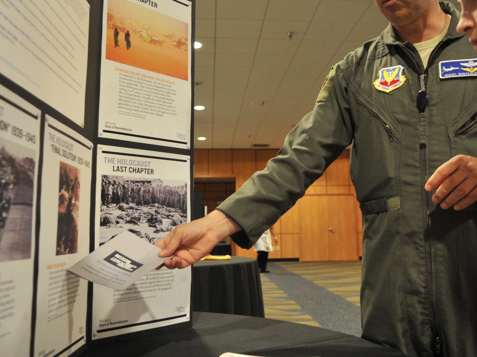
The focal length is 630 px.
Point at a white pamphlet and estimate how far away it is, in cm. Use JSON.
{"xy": [119, 261], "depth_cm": 119.0}
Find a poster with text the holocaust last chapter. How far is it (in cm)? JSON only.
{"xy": [149, 218], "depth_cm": 153.9}
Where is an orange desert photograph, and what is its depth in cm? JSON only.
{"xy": [146, 38], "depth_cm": 159.2}
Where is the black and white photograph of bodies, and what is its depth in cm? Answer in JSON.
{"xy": [141, 206], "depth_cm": 152.5}
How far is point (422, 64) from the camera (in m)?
1.592
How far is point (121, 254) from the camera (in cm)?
119.0
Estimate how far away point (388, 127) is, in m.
1.555
